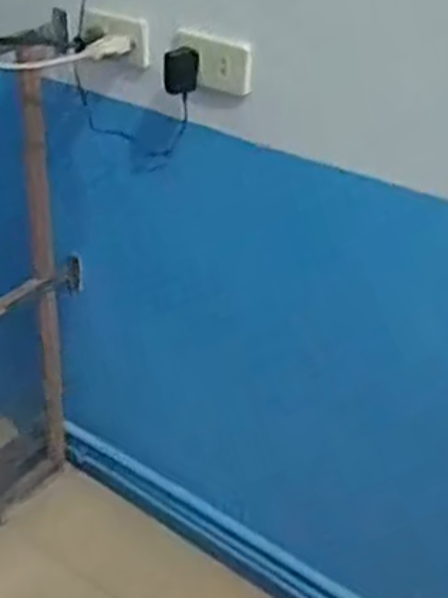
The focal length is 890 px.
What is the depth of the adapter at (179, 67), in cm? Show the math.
Edge pixels: (182, 46), (182, 94)
True size: about 6.4 cm
Size in pixels = 94 - 46 = 48 px
Depth = focal length * true size / size in pixels = 890 * 6.4 / 48 = 118.7 cm
